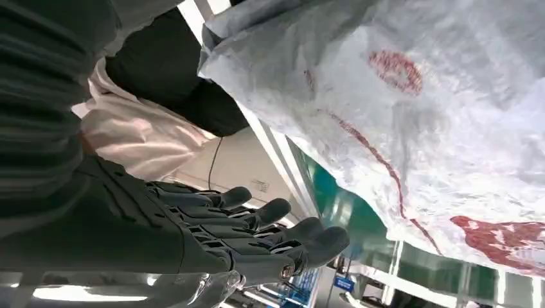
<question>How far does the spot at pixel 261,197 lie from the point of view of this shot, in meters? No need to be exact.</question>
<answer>The range from the camera to the spot at pixel 261,197 is 0.97 meters.</answer>
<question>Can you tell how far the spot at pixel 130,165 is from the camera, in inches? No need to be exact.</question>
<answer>Relative to the camera, the spot at pixel 130,165 sits at a depth of 29 inches.</answer>
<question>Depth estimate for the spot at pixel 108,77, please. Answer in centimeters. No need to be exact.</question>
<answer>In this image, the depth of the spot at pixel 108,77 is roughly 69 centimeters.</answer>
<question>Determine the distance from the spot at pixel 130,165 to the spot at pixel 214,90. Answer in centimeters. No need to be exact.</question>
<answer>The distance separating the spot at pixel 130,165 and the spot at pixel 214,90 is roughly 35 centimeters.</answer>
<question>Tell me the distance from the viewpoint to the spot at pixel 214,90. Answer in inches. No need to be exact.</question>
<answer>Seen from the camera, the spot at pixel 214,90 lies at a depth of 36 inches.</answer>
